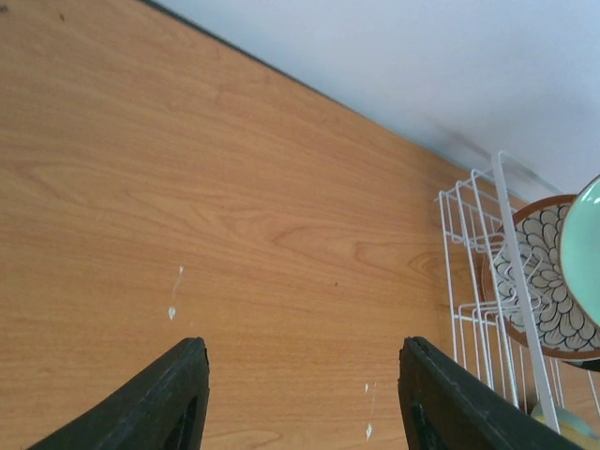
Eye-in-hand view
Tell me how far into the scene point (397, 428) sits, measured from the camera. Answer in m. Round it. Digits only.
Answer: 0.37
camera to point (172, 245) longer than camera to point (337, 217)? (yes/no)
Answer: no
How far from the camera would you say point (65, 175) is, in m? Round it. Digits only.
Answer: 0.26
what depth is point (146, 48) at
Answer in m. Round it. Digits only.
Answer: 0.34
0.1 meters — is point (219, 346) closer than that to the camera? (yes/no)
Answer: no
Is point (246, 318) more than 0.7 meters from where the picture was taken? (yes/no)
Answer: no
